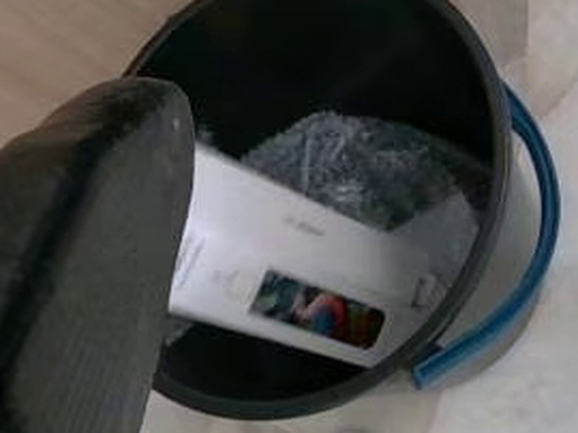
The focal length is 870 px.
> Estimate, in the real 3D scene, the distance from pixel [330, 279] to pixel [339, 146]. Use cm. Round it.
12
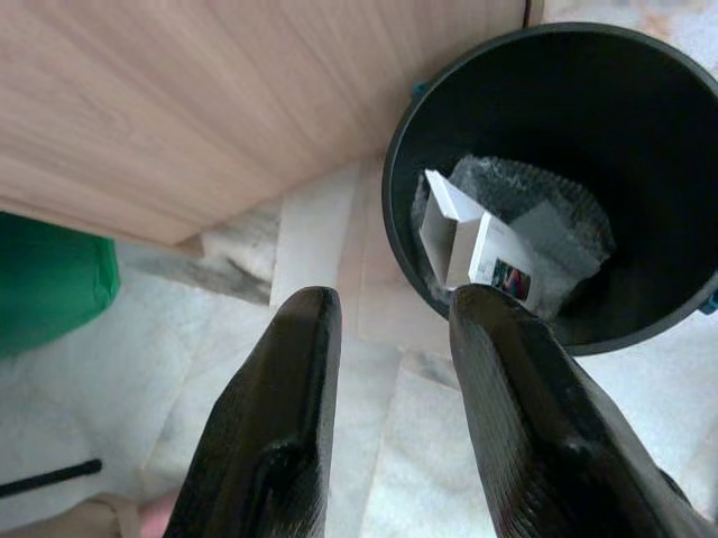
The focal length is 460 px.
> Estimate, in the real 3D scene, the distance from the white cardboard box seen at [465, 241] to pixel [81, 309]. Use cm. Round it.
72
